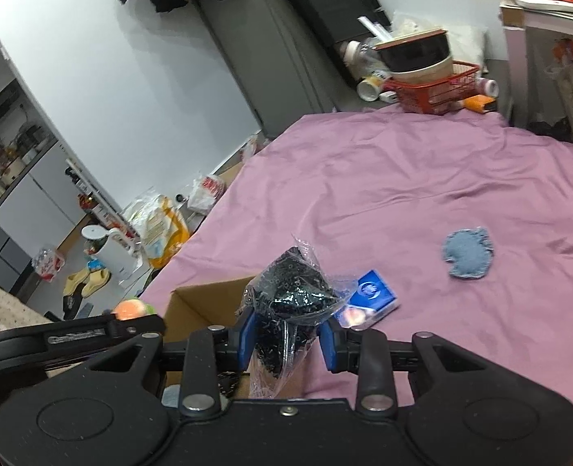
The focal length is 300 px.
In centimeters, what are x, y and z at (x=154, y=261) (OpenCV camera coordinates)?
(-60.3, 12.7, 130.1)

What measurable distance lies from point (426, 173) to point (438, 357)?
426 millimetres

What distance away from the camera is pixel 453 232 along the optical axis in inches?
13.61

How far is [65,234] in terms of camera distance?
2047mm

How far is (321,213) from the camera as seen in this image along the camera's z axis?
0.476 meters

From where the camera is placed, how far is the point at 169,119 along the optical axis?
1.346 m

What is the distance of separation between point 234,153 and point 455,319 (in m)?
1.547

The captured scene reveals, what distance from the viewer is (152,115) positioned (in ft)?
4.194

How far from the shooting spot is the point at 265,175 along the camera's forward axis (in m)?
0.611

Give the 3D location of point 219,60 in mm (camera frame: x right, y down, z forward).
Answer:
(-363, -939, 1442)

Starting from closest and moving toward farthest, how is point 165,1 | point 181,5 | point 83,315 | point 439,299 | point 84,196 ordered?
point 439,299
point 165,1
point 181,5
point 83,315
point 84,196

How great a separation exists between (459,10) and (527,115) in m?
0.400

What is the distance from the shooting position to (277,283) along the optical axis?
0.135 metres

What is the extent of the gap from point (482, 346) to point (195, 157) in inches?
59.72

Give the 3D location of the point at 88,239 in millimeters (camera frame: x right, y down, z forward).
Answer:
(-892, 23, 1159)

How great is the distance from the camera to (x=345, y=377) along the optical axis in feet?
0.944

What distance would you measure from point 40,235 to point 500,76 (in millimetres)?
2916

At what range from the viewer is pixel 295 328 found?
0.398ft

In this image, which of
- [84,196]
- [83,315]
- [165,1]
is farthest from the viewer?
[84,196]

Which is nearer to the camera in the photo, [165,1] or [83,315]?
[165,1]

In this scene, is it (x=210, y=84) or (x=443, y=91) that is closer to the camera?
(x=443, y=91)

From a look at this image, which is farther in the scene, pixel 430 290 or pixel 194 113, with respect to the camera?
pixel 194 113

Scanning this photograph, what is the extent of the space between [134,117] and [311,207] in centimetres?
115.2
